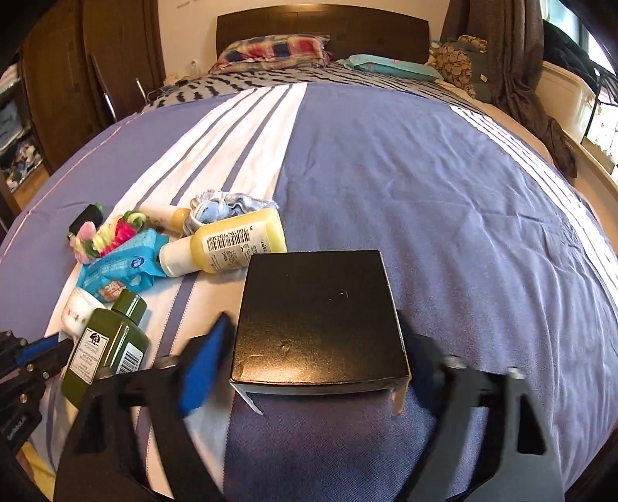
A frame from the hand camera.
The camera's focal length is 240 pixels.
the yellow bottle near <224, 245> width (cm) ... 2.9
